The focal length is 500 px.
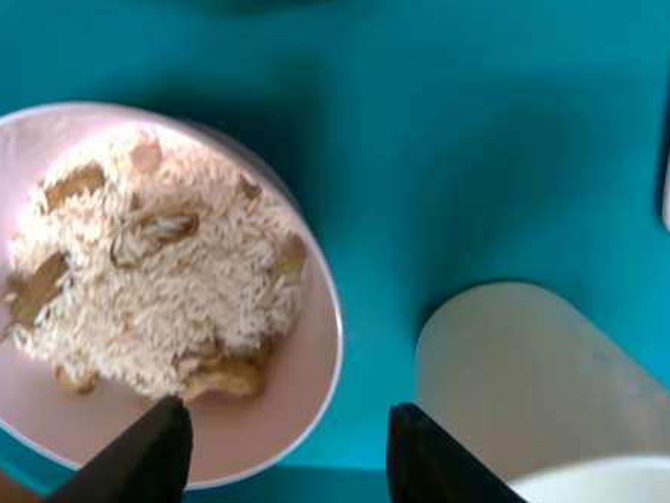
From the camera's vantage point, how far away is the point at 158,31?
140 millimetres

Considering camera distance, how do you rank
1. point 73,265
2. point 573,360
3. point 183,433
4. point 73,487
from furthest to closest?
point 73,265 → point 573,360 → point 183,433 → point 73,487

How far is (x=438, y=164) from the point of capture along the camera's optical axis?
15.6 centimetres

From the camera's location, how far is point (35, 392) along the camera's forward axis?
0.501 feet

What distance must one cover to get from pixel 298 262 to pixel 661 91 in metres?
0.114

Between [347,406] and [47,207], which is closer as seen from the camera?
[47,207]

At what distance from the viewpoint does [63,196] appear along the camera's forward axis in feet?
0.483

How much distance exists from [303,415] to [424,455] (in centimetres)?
7.3

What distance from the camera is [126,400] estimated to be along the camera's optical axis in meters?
0.166

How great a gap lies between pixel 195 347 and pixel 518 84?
0.125 m

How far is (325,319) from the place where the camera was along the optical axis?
0.450 feet

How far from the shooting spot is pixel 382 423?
20.0cm

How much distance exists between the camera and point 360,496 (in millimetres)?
207

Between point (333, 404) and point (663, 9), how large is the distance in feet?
0.537

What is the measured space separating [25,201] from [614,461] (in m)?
0.166

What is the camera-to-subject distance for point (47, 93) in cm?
14.7

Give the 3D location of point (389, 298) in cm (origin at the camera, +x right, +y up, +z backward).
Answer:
(1.9, -1.6, -17.6)

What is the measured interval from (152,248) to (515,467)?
0.108 m

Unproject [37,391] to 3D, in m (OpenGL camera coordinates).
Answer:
(-0.098, -0.046, -0.153)

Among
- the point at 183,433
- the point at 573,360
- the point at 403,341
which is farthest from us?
the point at 403,341

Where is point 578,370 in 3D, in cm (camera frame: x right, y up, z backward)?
(5.6, -2.7, -11.9)

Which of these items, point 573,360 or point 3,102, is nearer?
point 573,360
